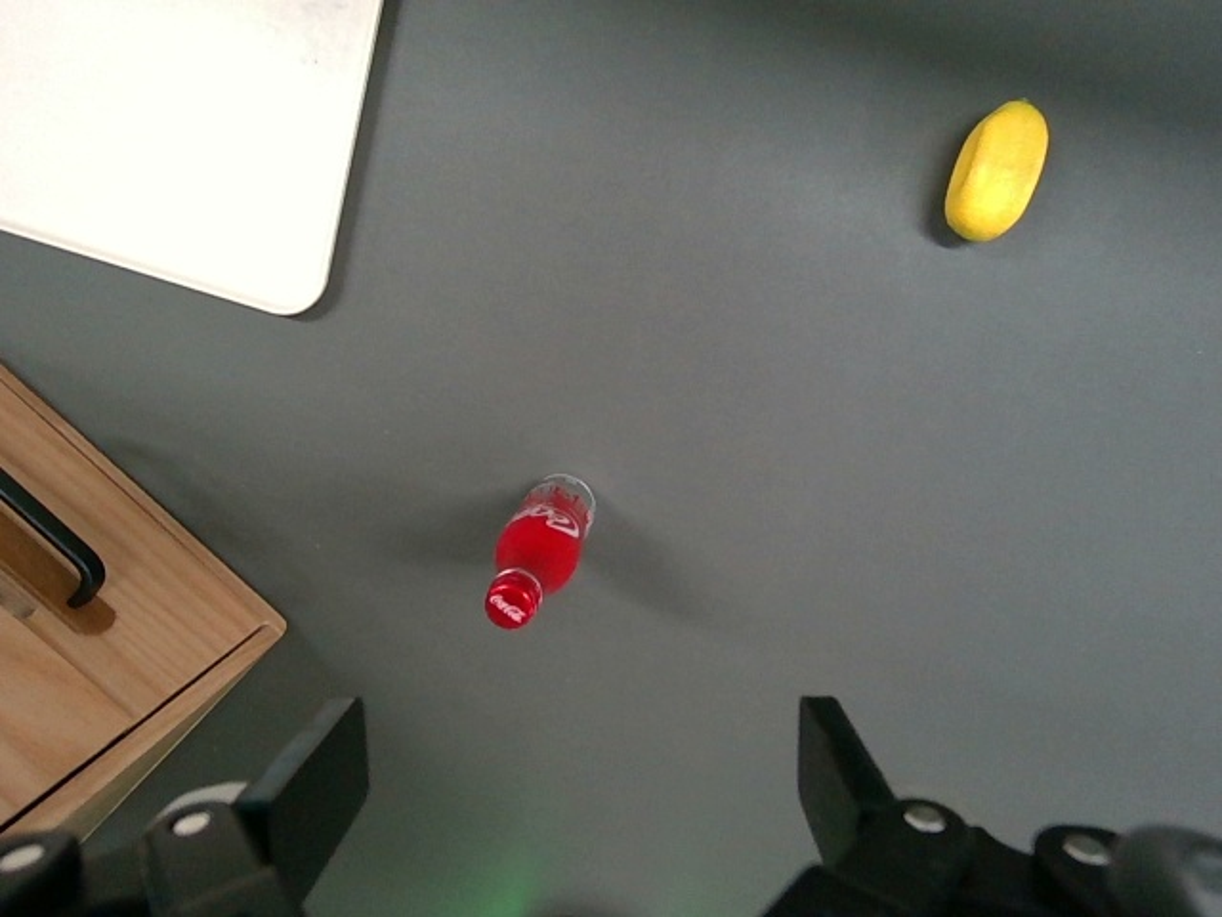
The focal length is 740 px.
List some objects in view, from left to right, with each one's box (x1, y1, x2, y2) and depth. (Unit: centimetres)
1. wooden drawer cabinet: [0, 367, 284, 833]; 43.9 cm
2. white rectangular board: [0, 0, 382, 315]; 53.0 cm
3. red soda bottle: [485, 474, 596, 629]; 44.3 cm
4. yellow mango: [945, 99, 1048, 243]; 47.0 cm

